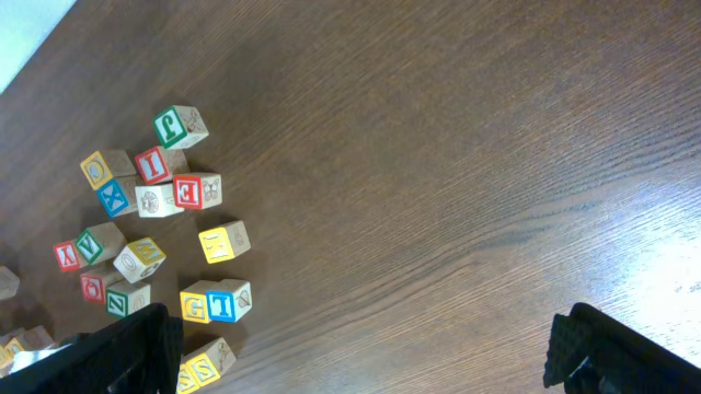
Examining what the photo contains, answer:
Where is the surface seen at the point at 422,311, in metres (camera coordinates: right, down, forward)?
(0.067, 0.103, 0.317)

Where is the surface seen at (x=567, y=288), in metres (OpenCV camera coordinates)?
(0.176, 0.074, 0.282)

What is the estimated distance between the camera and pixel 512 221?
28.4 centimetres

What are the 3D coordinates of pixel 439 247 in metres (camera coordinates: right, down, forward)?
(0.079, 0.044, 0.303)

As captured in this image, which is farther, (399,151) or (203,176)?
(203,176)

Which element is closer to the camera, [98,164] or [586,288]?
[586,288]

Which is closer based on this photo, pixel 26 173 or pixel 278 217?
pixel 278 217

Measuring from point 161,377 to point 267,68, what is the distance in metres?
0.284

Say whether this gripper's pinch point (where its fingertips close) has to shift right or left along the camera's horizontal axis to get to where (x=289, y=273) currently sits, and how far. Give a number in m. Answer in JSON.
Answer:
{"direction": "left", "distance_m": 0.056}

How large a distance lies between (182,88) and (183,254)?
17.1cm

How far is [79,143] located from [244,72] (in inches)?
8.69

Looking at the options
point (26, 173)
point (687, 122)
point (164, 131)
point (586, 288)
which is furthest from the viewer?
point (26, 173)

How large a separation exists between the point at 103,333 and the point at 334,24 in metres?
0.286

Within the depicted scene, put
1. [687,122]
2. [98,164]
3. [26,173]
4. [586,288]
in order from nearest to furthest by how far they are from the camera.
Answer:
[687,122] < [586,288] < [98,164] < [26,173]

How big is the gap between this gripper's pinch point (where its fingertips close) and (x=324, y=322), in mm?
266

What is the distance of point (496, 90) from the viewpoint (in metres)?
0.271

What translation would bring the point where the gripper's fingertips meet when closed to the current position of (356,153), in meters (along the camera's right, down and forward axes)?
(0.008, -0.072, 0.214)

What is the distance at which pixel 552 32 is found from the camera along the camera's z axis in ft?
0.837

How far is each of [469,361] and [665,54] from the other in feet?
0.908

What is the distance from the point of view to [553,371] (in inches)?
3.44

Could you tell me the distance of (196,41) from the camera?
33.1cm

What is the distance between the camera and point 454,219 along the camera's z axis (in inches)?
11.66

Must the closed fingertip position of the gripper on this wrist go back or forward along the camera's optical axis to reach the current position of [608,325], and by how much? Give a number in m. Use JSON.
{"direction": "back", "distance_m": 0.021}

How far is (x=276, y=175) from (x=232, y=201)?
0.056 meters

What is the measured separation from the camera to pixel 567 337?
80 millimetres

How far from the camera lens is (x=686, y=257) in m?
0.257

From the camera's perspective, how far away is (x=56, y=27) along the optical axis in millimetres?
371
